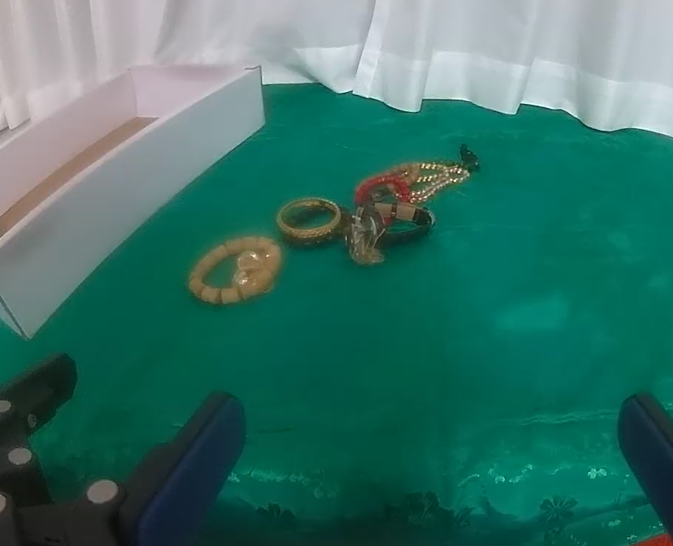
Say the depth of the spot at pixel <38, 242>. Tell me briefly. I'd estimate 38.5 centimetres.
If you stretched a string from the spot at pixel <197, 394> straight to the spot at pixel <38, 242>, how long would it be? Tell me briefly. Just about 23.4 centimetres.
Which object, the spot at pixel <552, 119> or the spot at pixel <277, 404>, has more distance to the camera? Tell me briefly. The spot at pixel <552, 119>.
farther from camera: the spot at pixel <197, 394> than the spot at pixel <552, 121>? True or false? False.
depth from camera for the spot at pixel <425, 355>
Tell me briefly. That's 34.5 centimetres.
